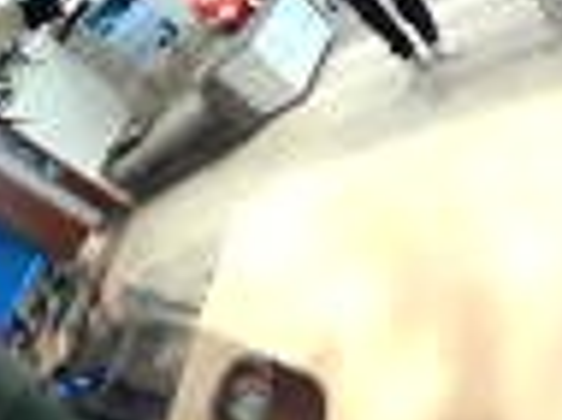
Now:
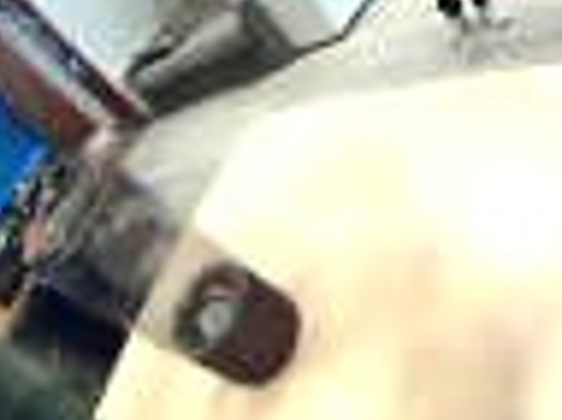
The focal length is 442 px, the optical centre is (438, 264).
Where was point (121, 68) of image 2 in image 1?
[96, 163]
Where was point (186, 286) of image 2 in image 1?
[215, 384]
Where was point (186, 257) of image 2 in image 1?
[206, 353]
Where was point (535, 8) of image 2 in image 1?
[484, 34]
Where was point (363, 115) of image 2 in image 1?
[342, 181]
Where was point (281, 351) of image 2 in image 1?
out of view
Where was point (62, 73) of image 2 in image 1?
[42, 180]
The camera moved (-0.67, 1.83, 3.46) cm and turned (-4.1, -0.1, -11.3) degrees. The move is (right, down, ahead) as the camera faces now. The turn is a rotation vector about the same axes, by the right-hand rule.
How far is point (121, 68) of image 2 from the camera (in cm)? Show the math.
In image 1: (96, 163)
Lens distortion: too large to triangulate
Estimated depth ~ 330.4 cm
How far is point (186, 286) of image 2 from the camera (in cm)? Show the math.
In image 1: (215, 384)
Lens distortion: too large to triangulate
Estimated depth ~ 35.1 cm
